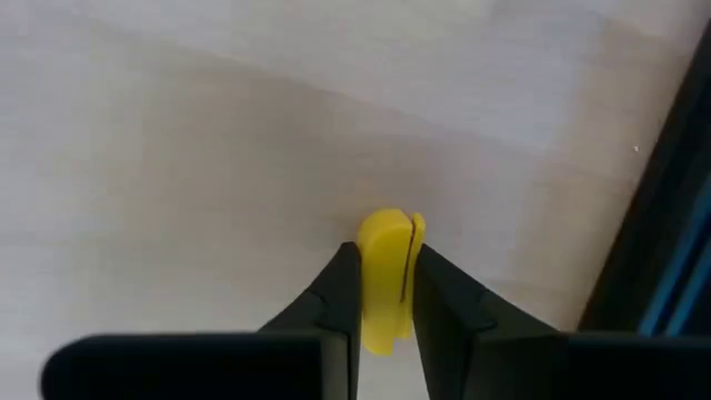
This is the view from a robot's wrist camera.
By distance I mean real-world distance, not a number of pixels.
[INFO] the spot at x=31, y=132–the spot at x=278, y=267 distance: 7 cm
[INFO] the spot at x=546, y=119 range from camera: 12 cm
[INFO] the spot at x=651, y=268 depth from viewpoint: 13 cm
